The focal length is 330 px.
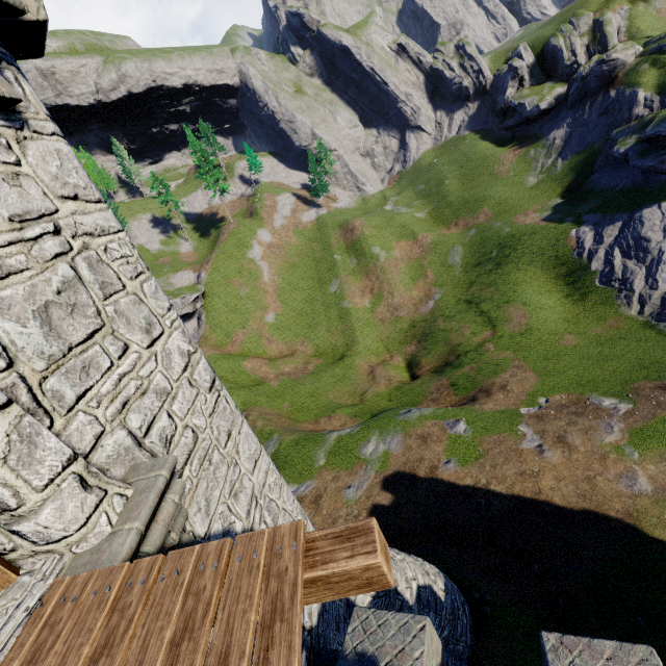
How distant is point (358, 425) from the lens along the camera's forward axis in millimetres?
29250

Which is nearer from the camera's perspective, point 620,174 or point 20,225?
point 20,225

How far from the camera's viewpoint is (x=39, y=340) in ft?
10.1

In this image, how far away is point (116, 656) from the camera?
1.97 m

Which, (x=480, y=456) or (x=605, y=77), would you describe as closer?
(x=480, y=456)

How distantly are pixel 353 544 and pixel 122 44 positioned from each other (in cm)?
10645

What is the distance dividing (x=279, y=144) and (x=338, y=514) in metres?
76.9

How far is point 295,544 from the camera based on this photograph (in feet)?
7.02

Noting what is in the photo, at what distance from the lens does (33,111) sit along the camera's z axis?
385 centimetres

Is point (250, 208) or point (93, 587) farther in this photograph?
point (250, 208)

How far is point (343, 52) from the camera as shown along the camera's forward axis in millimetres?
69250

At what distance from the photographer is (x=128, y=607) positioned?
2.20m

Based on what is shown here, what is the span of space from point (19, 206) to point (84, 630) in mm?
3705

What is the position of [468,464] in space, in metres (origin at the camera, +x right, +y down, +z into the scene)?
(8.93, 8.66, 21.91)

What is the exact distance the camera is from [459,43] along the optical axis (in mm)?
66188

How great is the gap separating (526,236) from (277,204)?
4447cm

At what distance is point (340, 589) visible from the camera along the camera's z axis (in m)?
2.12

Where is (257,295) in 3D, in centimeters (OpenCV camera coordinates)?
(-1223, -616, 5400)

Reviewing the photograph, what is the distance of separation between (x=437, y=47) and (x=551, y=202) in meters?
46.8

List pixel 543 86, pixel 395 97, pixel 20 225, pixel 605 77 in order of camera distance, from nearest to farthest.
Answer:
1. pixel 20 225
2. pixel 605 77
3. pixel 543 86
4. pixel 395 97

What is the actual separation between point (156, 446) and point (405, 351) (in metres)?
41.4

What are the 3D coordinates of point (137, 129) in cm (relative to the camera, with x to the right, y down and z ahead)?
(-4032, -4204, 6881)

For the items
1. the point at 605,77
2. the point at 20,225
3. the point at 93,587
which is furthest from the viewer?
the point at 605,77
